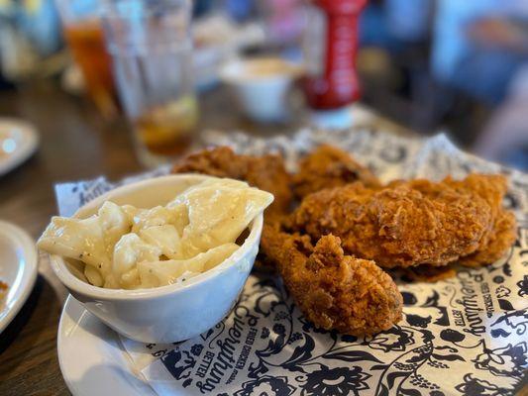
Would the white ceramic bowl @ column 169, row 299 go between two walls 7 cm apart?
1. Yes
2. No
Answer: 2
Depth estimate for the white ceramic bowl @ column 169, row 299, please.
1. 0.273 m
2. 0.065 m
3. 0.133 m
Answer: 1
